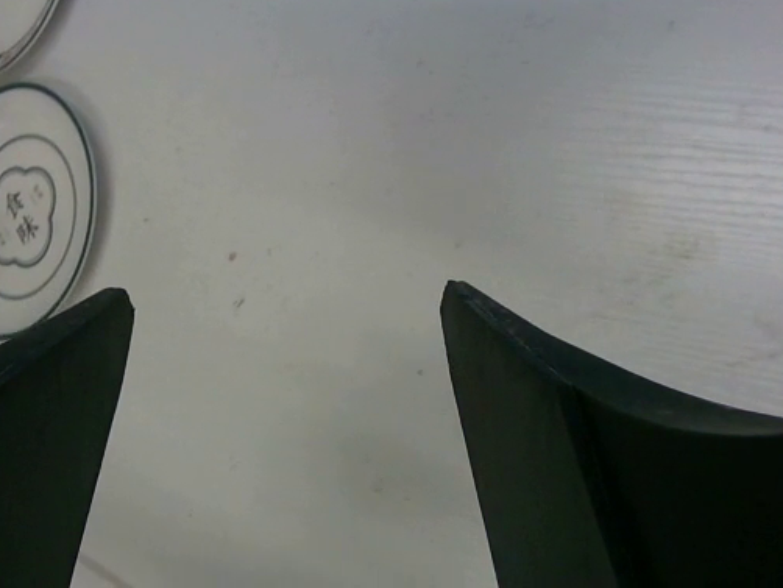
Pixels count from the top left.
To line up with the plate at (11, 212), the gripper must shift left.
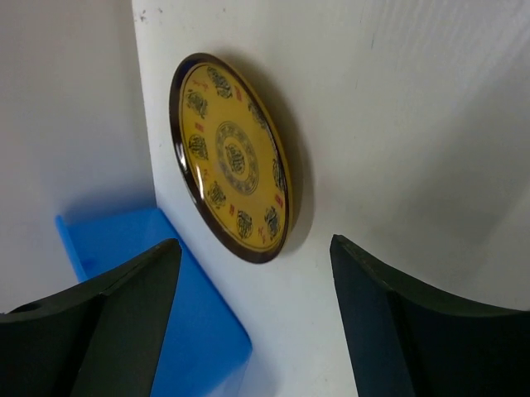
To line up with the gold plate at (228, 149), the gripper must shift left.
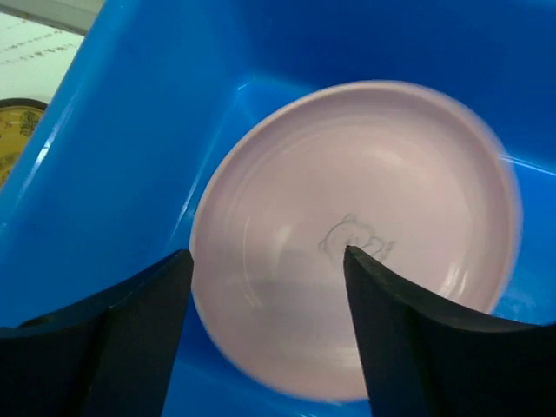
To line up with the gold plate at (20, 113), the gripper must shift left.
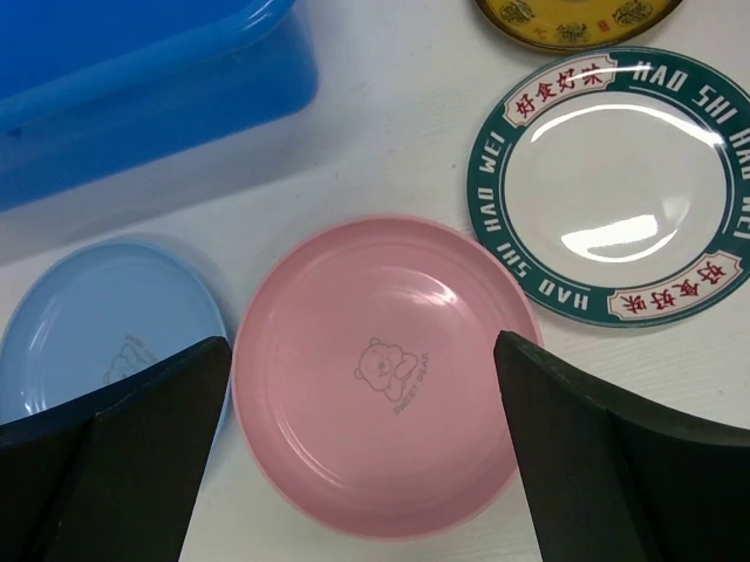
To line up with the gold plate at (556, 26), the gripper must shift right.
